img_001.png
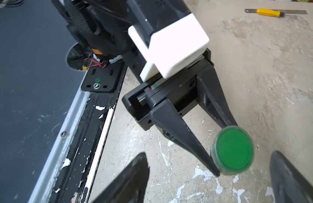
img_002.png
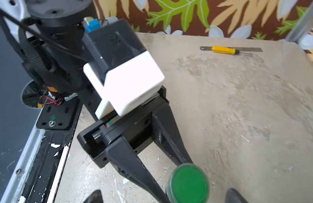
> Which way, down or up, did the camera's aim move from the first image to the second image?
up
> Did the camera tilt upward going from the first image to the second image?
yes
